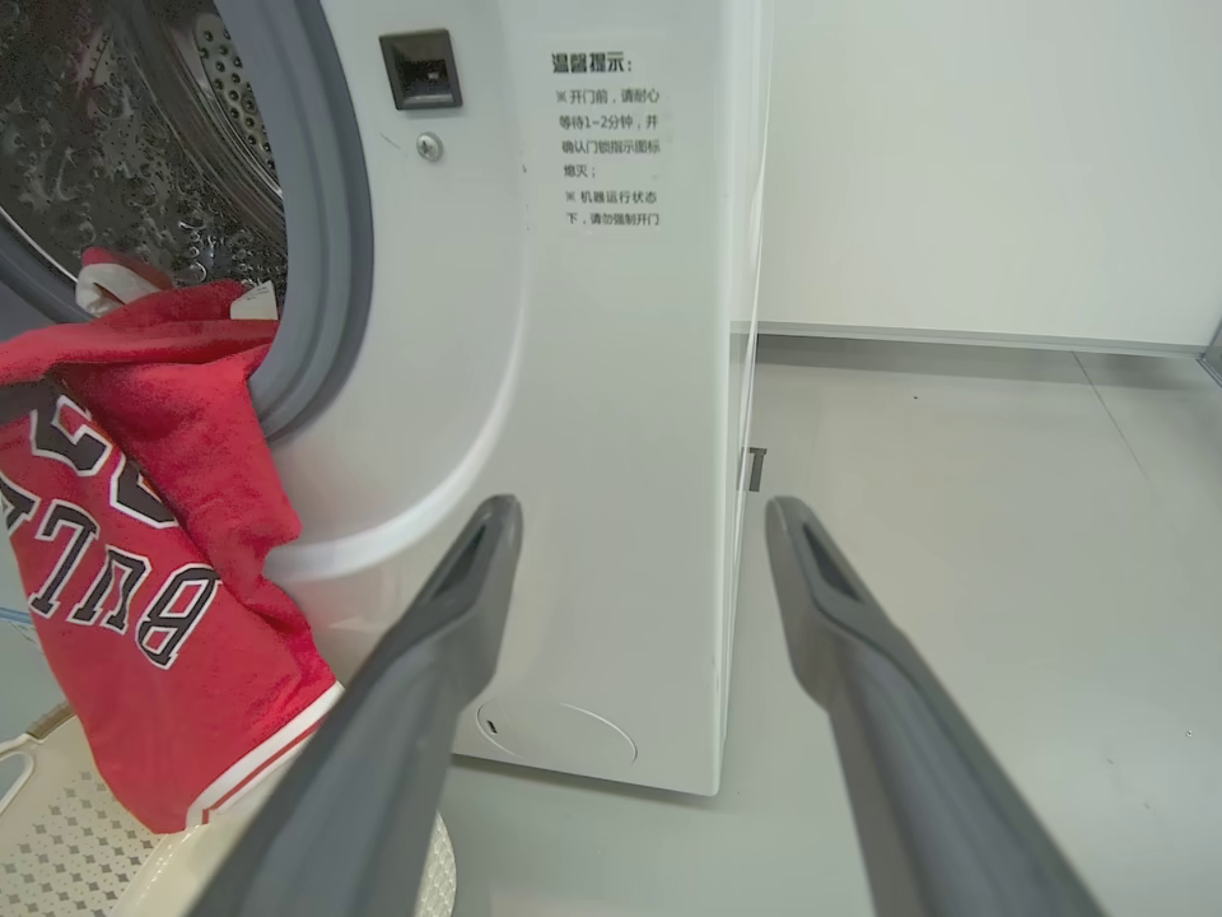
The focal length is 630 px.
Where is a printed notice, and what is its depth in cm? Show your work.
Location: (603, 135)
Opposite edges: (530, 136), (672, 136)
Apparent span = 672 - 530 = 142 px
True span ≈ 4.1 cm
Depth = focal length · true span / apparent span = 630 · 4.1 / 142 = 18.2 cm
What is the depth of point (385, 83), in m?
0.195
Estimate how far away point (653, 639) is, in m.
0.332
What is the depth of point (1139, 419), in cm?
78.3
